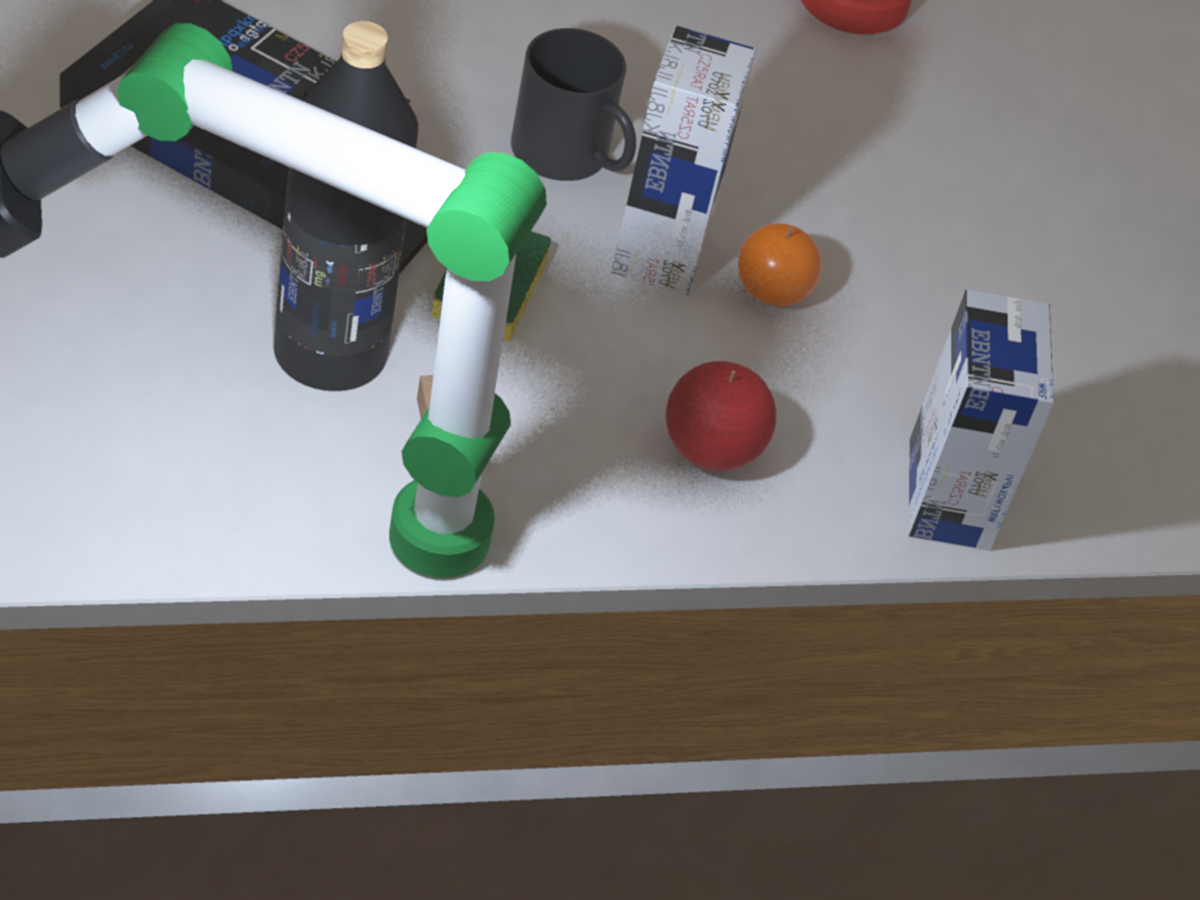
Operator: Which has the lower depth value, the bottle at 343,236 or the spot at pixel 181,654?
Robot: the bottle at 343,236
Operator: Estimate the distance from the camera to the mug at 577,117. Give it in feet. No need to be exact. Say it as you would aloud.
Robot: seven feet
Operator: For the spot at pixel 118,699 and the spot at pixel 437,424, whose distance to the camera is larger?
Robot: the spot at pixel 118,699
